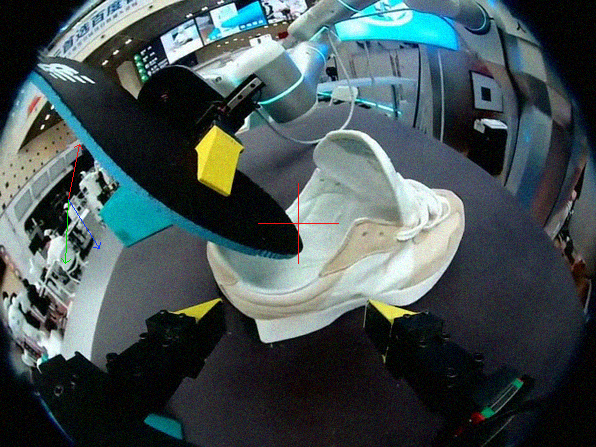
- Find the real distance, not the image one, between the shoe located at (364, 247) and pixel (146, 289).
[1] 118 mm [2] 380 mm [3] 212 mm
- 2
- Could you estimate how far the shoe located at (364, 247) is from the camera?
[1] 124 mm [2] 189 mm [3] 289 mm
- 1
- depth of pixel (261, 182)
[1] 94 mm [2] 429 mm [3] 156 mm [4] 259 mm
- 2
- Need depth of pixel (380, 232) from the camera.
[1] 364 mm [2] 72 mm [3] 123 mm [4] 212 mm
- 3
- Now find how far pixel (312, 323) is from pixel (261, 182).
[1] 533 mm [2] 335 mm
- 2
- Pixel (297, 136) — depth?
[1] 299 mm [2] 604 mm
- 2
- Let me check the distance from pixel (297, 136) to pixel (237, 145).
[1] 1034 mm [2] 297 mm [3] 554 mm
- 3
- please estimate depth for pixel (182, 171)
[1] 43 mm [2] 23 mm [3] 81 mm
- 3
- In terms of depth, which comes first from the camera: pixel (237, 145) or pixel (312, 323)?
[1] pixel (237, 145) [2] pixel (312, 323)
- 1
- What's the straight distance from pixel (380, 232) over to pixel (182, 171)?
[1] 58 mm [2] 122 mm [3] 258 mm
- 2
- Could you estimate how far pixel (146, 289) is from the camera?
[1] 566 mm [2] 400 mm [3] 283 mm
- 3
